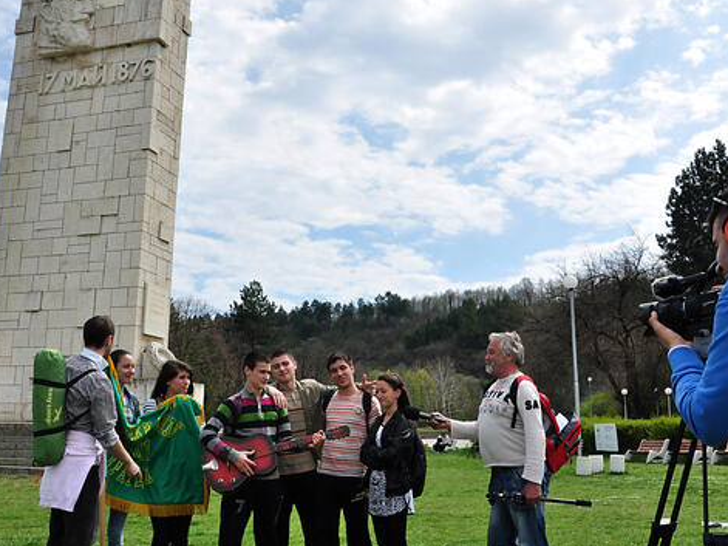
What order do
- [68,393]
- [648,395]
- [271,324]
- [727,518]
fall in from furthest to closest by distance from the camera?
1. [271,324]
2. [648,395]
3. [727,518]
4. [68,393]

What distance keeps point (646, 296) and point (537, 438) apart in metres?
39.7

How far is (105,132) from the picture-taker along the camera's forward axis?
16.8 meters

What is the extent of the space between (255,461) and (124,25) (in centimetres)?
1441

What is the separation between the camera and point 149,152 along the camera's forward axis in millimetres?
16291

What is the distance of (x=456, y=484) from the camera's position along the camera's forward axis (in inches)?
676

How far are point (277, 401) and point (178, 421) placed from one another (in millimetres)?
897

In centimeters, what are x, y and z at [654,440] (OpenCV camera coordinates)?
(1132, 650, 2861)

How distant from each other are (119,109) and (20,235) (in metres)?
3.79

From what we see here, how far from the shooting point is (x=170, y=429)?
6.16m

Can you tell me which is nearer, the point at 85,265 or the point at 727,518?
the point at 727,518

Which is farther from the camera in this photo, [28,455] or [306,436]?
[28,455]

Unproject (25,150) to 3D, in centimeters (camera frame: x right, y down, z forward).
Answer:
(-808, -292, 1758)

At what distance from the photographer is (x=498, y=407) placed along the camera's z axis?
5.18 m

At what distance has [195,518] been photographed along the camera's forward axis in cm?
1069

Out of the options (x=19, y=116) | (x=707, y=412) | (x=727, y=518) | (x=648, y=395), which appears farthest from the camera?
(x=648, y=395)

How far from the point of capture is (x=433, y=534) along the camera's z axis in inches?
372

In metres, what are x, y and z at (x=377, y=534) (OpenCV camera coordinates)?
(0.11, 2.01, 5.71)

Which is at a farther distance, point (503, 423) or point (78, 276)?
point (78, 276)

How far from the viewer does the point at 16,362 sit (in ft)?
55.5

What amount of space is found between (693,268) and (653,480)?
28591 millimetres

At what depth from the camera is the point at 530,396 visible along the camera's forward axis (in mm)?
5061

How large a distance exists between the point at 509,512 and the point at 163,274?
42.6ft
